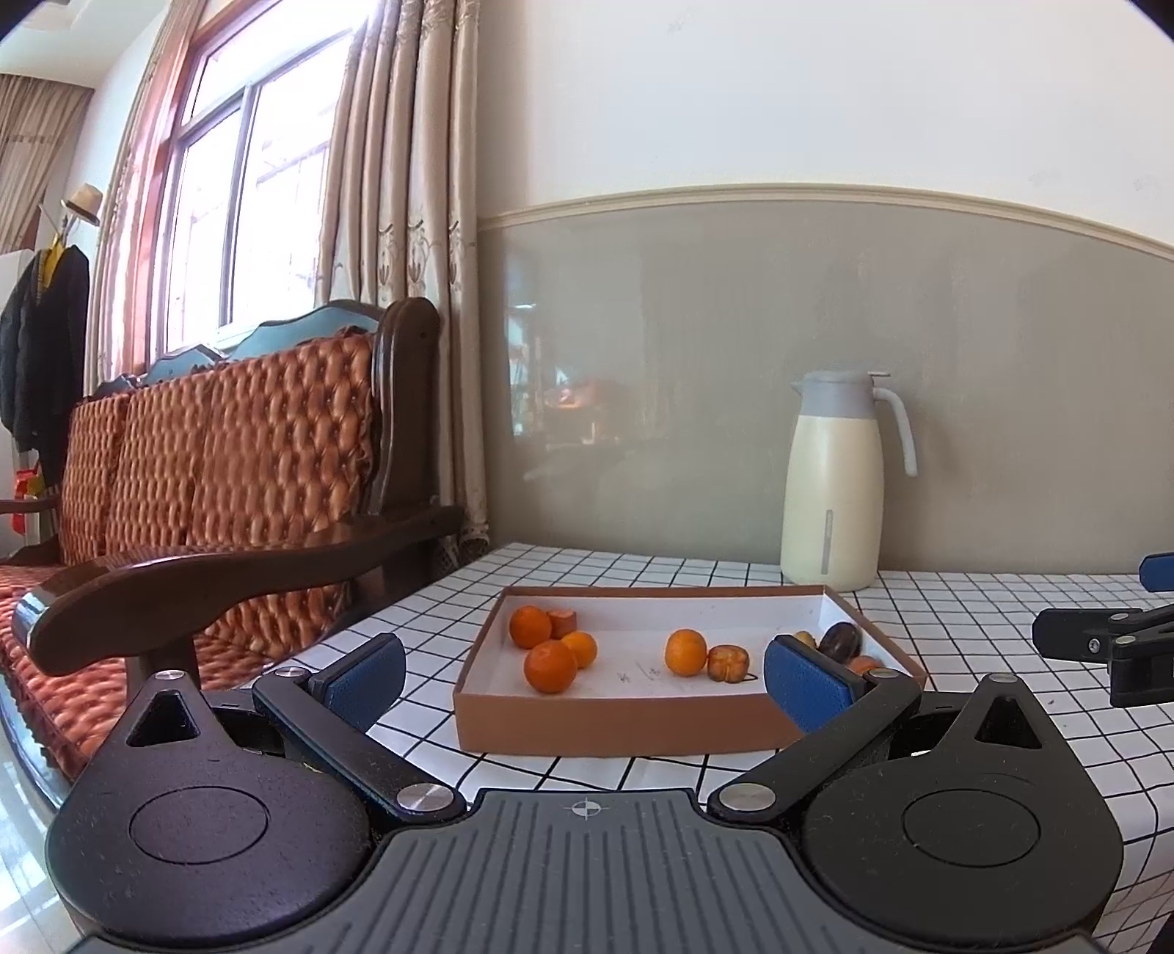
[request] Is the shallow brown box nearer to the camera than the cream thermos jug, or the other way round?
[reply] the shallow brown box
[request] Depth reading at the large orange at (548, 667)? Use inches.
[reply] approximately 16.4 inches
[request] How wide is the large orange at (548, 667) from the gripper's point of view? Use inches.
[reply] approximately 1.7 inches
